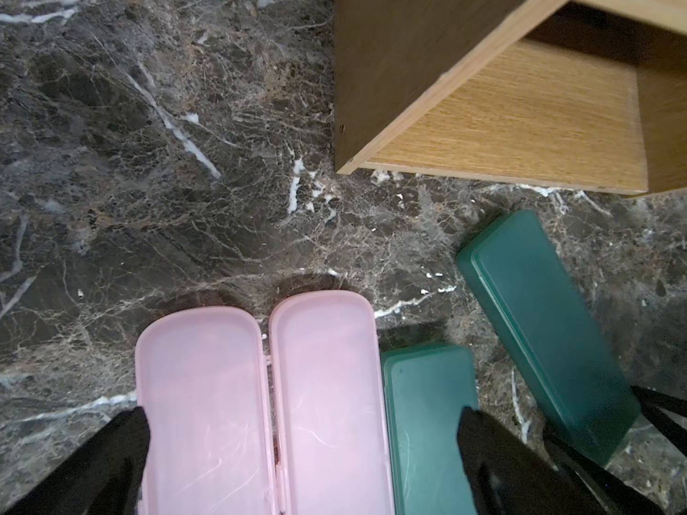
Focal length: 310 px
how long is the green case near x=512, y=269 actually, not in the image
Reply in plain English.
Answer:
The real-world length of the green case near x=512, y=269 comes to approximately 196mm.
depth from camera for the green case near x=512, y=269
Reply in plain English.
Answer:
From where the picture was taken, the green case near x=512, y=269 is about 244mm away.
